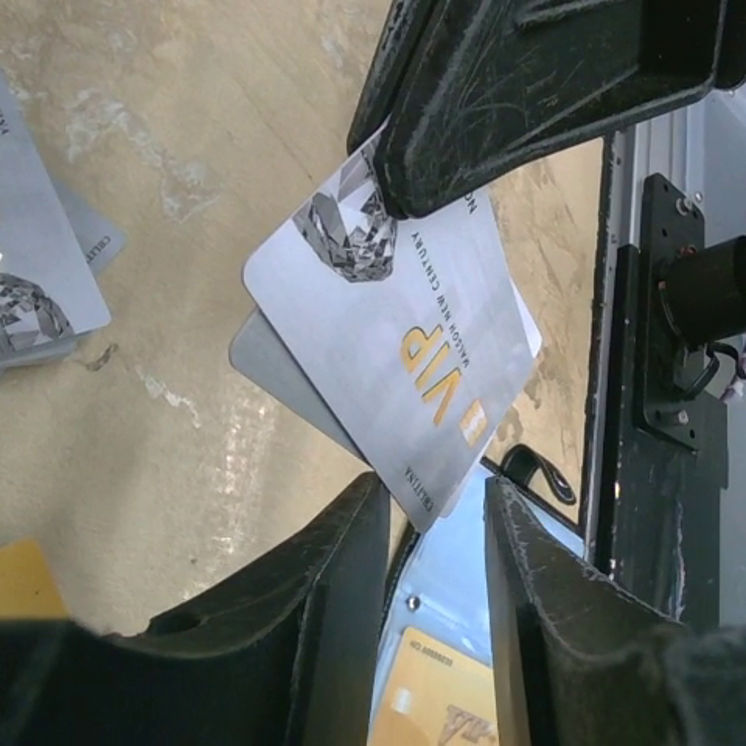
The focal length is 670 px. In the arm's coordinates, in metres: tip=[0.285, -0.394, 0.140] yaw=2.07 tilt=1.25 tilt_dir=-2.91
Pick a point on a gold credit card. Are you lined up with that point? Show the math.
Gold credit card: at (439, 695)
Spot straight below the gripper: (434, 488)
Gap right in the picture: about 0.098 m
Gap up in the picture: about -0.063 m
Picture right, in the arm's axes = (cos(yaw), sin(yaw)) = (cos(2.07), sin(2.07)) = (-0.479, 0.878)
Picture up, in the arm's axes = (-sin(yaw), cos(yaw)) = (-0.878, -0.479)
Move = gap right * picture right + gap up * picture up = 0.098 * (-0.479, 0.878) + (-0.063) * (-0.878, -0.479) = (0.008, 0.116) m
Goal = tip + move = (0.285, -0.394) + (0.008, 0.116) = (0.293, -0.278) m
Distance to move = sqrt(0.008^2 + 0.116^2) = 0.116 m
Lined up (within 0.02 m)? 0.116 >= 0.02, so no
